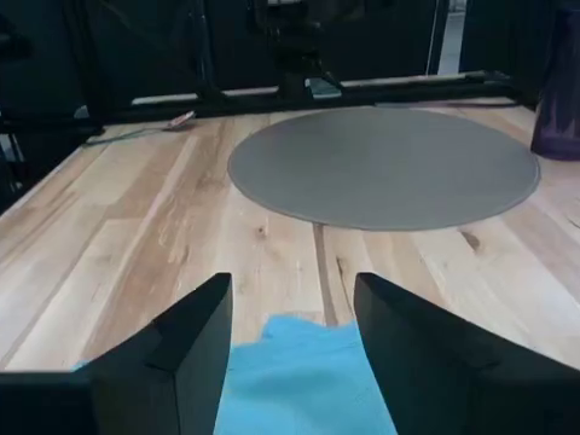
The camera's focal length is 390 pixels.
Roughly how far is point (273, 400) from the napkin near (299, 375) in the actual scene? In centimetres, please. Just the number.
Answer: 2.2
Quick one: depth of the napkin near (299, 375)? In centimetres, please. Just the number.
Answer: 23.6
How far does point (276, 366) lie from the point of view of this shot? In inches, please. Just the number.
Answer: 9.4
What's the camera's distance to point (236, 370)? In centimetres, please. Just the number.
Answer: 24.4
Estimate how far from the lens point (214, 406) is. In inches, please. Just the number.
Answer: 3.2
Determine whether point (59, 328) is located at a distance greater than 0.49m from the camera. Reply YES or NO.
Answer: NO
